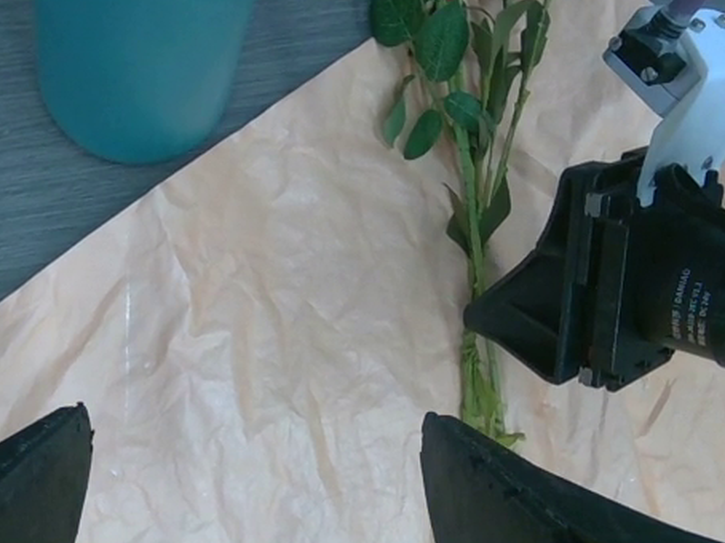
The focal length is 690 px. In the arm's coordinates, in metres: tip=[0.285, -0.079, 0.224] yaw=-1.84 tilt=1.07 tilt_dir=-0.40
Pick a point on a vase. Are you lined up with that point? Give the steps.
Vase: pixel (139, 15)
Where the gripper would land if it went straight down: (162, 446)
Gap right in the picture: about -0.023 m
Gap up in the picture: about 0.148 m
Picture right, in the arm's axes = (cos(yaw), sin(yaw)) = (cos(-1.84), sin(-1.84)) = (-0.266, -0.964)
Picture up, in the arm's axes = (-sin(yaw), cos(yaw)) = (0.964, -0.266)
Move = gap right * picture right + gap up * picture up = -0.023 * (-0.266, -0.964) + 0.148 * (0.964, -0.266) = (0.149, -0.017) m
Goal = tip + move = (0.285, -0.079) + (0.149, -0.017) = (0.434, -0.096) m
Distance to move = sqrt(0.149^2 + (-0.017)^2) = 0.150 m
Lined up (within 0.02 m)? 0.150 >= 0.02, so no
